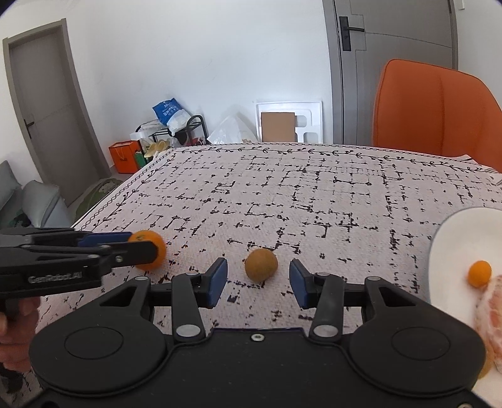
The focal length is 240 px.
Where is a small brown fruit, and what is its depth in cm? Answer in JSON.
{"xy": [261, 264], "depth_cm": 18.1}
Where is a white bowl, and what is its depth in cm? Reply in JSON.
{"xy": [452, 238], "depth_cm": 14.6}
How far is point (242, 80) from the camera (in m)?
1.500
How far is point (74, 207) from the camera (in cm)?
196.4
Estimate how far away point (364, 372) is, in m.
0.038
